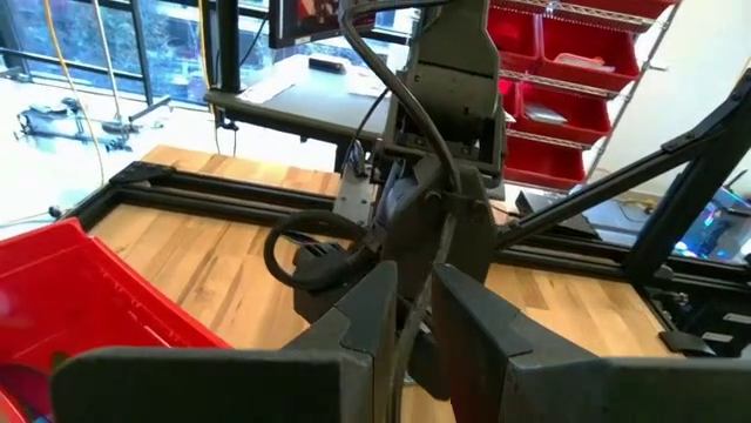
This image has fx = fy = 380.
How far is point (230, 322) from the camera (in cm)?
38.1
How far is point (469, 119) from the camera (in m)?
0.258
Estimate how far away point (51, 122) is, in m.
2.670
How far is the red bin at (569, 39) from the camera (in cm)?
202.3
